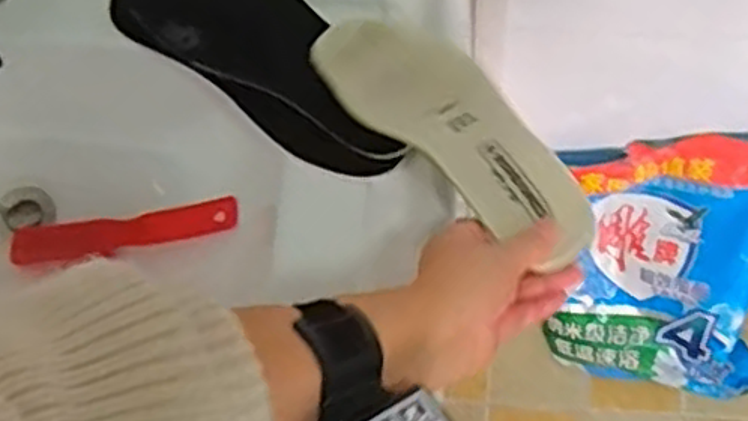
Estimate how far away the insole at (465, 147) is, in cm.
61.8
